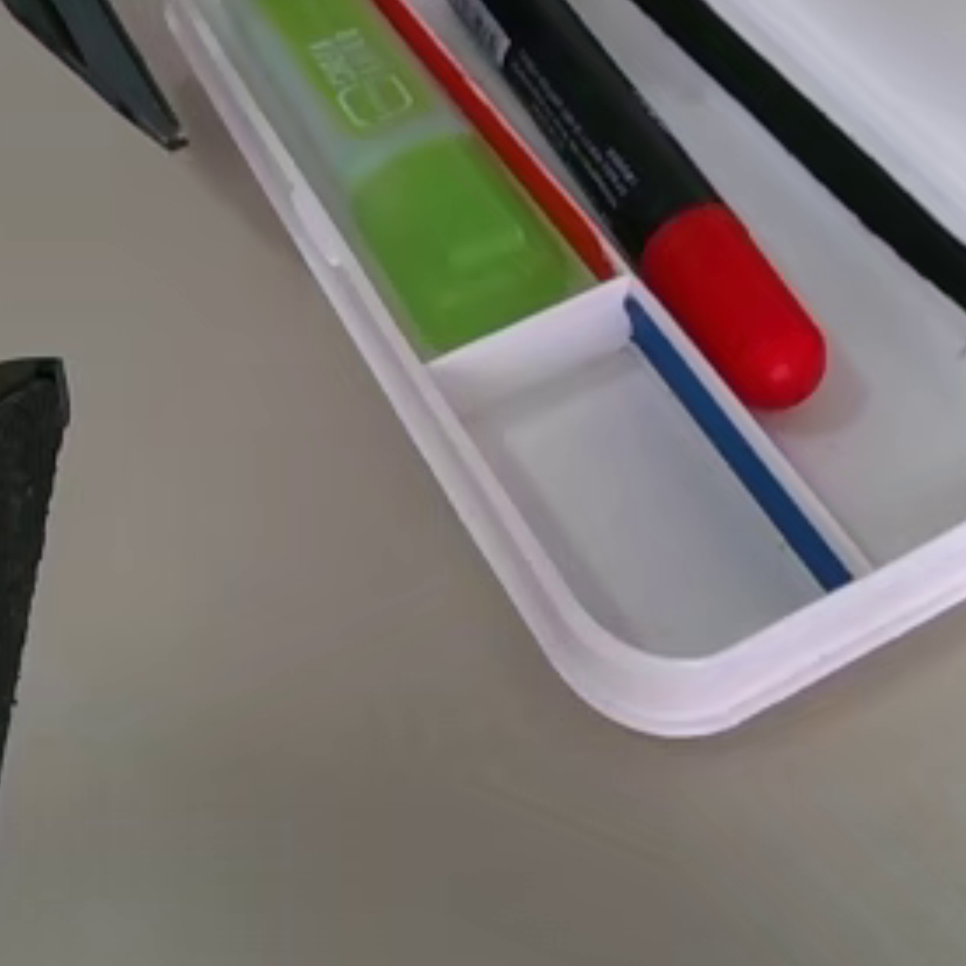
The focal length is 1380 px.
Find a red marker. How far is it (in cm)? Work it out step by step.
Pixel: (621, 155)
Opposite edges: (588, 197), (670, 132)
Apparent size = √((670 - 588)² + (197 - 132)²) = 105 px
Real size ≈ 1.8 cm
Distance = focal length × real size / apparent size = 1380 × 1.8 / 105 = 23.7 cm
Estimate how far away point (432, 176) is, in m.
0.245
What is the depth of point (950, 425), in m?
0.212
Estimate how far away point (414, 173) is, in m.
0.247
